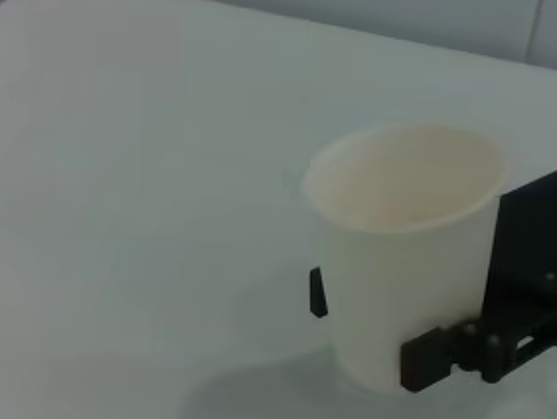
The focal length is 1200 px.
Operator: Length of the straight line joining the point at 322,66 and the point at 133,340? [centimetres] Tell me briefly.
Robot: Looks like 38cm.
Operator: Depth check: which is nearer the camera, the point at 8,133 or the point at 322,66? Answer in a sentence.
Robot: I'd say the point at 8,133.
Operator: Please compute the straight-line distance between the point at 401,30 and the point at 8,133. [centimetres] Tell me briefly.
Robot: Roughly 36cm in a straight line.
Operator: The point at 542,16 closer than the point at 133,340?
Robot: No.
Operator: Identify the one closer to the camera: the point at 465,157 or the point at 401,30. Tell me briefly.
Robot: Looks like the point at 465,157.
